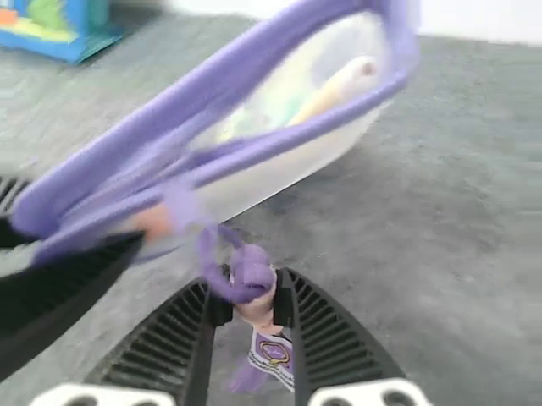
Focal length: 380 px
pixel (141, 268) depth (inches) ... 10.6
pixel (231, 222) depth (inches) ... 11.2
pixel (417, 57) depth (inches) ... 15.2
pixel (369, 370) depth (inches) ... 3.1
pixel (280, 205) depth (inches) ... 11.4
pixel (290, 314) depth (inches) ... 4.5
